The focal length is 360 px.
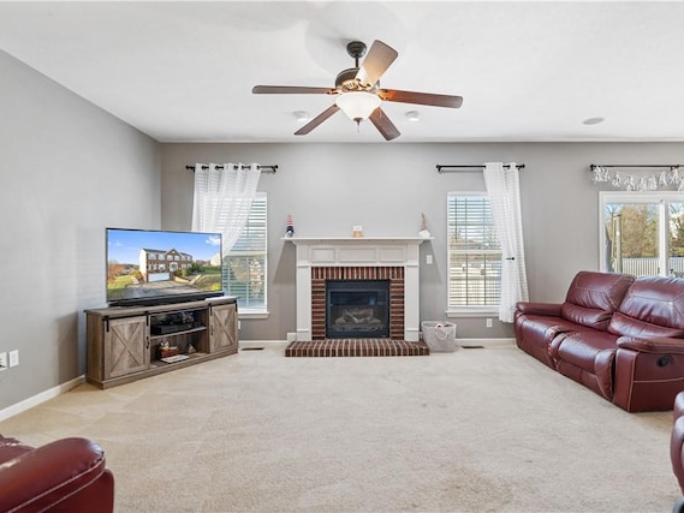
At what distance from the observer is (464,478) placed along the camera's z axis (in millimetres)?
1870

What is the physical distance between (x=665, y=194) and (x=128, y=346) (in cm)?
677

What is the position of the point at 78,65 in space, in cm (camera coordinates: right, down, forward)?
(-209, -152, 294)

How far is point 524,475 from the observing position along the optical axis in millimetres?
1885

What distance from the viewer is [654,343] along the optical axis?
2.50 metres

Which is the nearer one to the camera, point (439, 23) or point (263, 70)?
point (439, 23)

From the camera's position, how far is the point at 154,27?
242 centimetres

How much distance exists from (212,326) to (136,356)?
84 cm

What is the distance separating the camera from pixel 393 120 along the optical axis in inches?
157

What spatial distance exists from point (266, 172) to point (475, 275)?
3.16m

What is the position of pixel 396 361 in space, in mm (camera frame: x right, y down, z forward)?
(624, 1193, 4033)

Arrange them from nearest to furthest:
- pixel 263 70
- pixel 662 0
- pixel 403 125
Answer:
pixel 662 0 < pixel 263 70 < pixel 403 125

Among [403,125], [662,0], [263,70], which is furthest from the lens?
[403,125]

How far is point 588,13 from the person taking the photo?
2.17 meters

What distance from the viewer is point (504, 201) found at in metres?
4.58

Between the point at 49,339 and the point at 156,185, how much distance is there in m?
2.33

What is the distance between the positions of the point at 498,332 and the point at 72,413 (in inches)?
181

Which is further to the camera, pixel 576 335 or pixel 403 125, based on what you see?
pixel 403 125

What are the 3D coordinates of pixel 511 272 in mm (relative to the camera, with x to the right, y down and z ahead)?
(2218, 204, 4544)

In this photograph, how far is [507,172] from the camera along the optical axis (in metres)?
4.60

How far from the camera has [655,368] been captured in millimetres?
2535

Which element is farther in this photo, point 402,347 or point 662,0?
point 402,347

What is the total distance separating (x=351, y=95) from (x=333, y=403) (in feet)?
7.62
